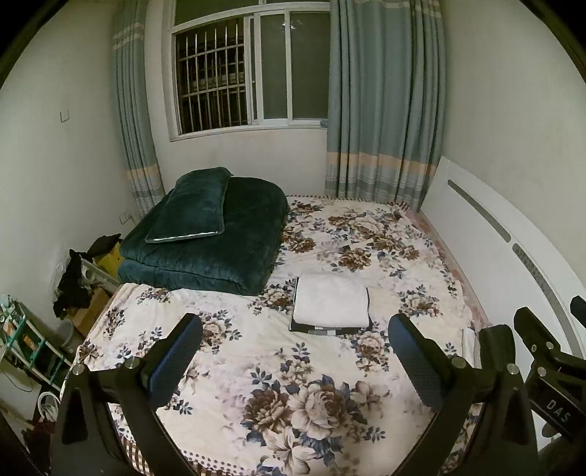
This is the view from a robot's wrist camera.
Operator: Of the spot at pixel x=428, y=221 and the spot at pixel x=158, y=298, which sits deeper in the scene? Format: JSON
Robot: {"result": "spot at pixel x=428, y=221"}
Operator: Is the spot at pixel x=327, y=311 nearer to the point the photo was taken from than the spot at pixel x=416, y=103? Format: JSON
Robot: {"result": true}
Operator: Along the viewing direction, how far away is the spot at pixel x=191, y=179, in cm? Format: JSON
Robot: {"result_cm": 120.6}
Operator: Could you estimate how far the spot at pixel x=441, y=188 is from the camera, in cm? Format: JSON
Robot: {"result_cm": 128.2}
Operator: is the camera less than 200 cm away from the spot at pixel x=201, y=293
Format: JSON
Robot: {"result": true}
Operator: Report the point-to-point distance between the spot at pixel x=158, y=298 and the spot at pixel x=441, y=188. (in cm) Format: JSON
Robot: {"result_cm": 180.3}
